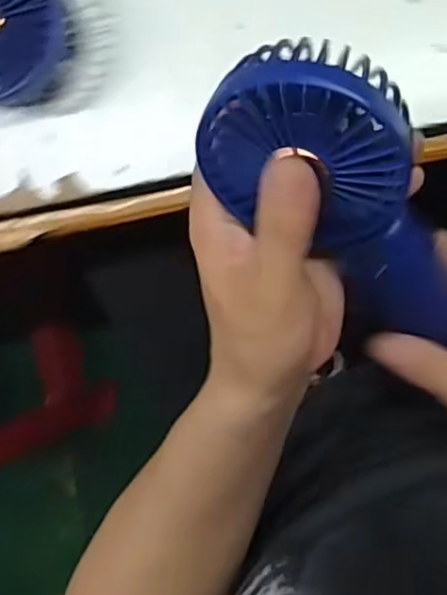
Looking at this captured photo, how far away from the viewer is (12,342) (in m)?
1.353

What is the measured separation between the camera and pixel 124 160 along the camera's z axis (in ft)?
1.310

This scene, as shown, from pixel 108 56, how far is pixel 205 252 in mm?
173

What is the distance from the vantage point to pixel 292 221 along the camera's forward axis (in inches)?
9.78

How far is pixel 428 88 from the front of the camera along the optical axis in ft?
1.105

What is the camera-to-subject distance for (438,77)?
33.5 centimetres

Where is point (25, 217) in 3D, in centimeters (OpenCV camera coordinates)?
(-12.3, -5.5, 43.6)

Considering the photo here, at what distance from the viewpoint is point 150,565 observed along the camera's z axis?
14.83 inches

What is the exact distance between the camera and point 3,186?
1.391 ft

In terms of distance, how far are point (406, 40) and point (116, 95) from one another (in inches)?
7.03

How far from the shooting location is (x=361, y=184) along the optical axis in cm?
24.4

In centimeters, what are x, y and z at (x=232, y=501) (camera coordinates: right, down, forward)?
(0.8, 10.3, 36.4)

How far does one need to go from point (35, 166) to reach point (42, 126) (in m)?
0.025

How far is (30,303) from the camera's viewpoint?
1.341 metres

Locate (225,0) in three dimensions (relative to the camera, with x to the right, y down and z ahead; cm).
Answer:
(0.1, -17.6, 36.1)
